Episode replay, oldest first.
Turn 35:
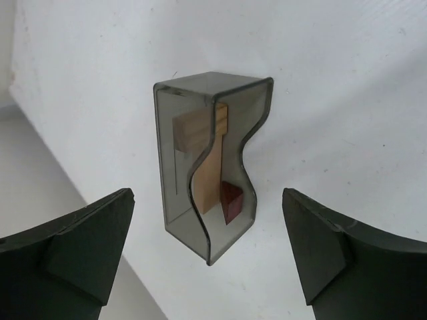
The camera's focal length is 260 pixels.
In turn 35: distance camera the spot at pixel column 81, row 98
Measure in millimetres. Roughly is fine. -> 395 mm
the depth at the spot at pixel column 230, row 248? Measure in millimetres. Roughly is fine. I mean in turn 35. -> 336 mm
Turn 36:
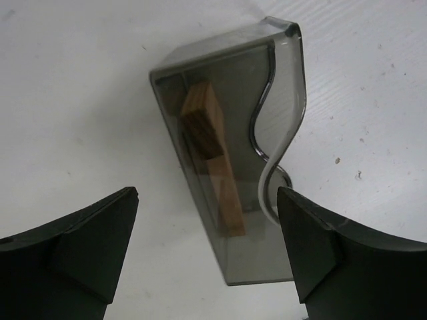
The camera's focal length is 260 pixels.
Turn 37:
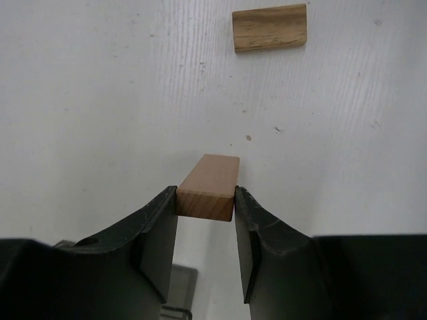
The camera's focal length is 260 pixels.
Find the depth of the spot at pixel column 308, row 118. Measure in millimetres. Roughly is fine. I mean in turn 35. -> 210 mm
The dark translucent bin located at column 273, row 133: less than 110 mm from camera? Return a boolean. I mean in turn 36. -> false
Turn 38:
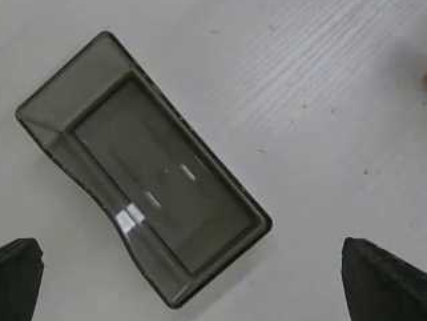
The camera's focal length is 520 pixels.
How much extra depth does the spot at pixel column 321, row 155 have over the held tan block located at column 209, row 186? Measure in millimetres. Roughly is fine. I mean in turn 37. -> 99 mm
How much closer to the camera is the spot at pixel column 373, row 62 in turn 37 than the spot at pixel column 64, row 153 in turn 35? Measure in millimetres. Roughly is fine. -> 290 mm
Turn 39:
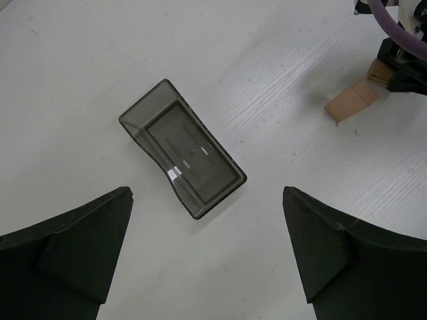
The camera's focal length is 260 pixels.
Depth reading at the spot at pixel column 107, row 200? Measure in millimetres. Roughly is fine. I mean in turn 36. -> 119 mm
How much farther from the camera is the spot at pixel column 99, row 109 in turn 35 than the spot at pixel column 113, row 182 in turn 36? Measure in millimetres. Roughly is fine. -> 157 mm
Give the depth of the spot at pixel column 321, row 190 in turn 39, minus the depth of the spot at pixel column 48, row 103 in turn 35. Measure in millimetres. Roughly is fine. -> -112 mm
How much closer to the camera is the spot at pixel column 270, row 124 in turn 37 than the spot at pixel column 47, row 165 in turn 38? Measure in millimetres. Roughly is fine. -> 147 mm
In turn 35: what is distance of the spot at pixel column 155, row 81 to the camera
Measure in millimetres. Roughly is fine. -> 291 mm
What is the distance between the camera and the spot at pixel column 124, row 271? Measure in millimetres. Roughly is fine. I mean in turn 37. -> 63 mm
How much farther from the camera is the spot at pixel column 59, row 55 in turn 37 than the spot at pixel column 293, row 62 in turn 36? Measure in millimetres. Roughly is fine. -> 63 mm
